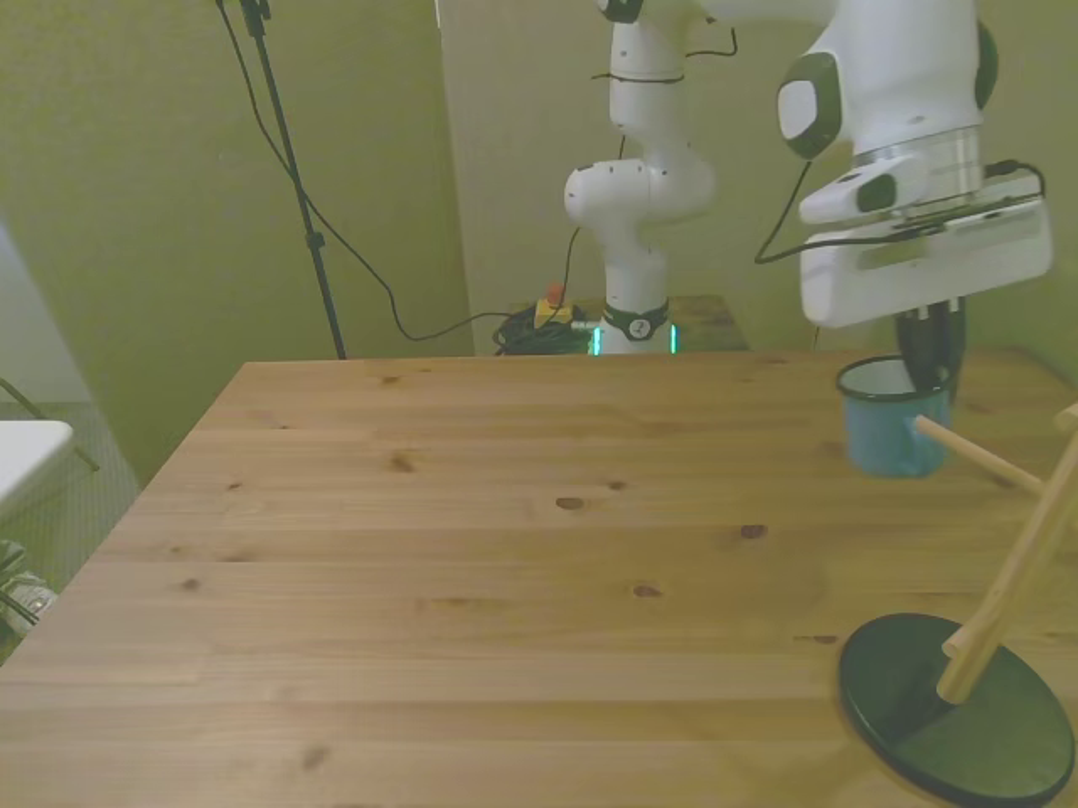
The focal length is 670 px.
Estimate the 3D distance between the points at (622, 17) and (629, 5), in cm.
2.2
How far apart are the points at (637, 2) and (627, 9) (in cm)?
1.5
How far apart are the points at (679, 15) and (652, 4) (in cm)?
4.8
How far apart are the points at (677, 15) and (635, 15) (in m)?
0.06
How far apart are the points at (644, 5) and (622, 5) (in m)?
0.03
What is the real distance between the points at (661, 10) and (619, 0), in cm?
5.9
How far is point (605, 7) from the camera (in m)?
0.84
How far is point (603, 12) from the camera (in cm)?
85.0
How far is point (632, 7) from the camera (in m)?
0.82
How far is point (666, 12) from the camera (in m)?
0.84
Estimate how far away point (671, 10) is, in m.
0.84
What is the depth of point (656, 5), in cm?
82.9
